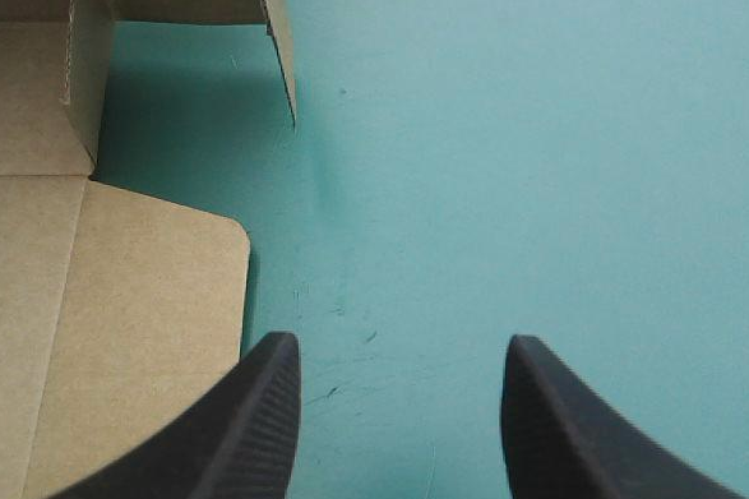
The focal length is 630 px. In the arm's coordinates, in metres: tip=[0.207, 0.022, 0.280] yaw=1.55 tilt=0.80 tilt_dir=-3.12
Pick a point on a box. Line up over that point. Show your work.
Box: at (115, 319)
Where the gripper would land: (410, 456)
Gap right in the picture ~ -0.150 m
Gap up in the picture ~ 0.061 m
Picture right, in the arm's axes = (cos(yaw), sin(yaw)) = (cos(1.55), sin(1.55)) = (0.021, 1.000)
Picture up, in the arm's axes = (-sin(yaw), cos(yaw)) = (-1.000, 0.021)
Move = gap right * picture right + gap up * picture up = -0.150 * (0.021, 1.000) + 0.061 * (-1.000, 0.021) = (-0.064, -0.149) m
Goal = tip + move = (0.207, 0.022) + (-0.064, -0.149) = (0.143, -0.127) m
Length of the move = sqrt((-0.064)**2 + (-0.149)**2) = 0.162 m
Lined up before the move (within 0.02 m)? 0.162 >= 0.02, so no
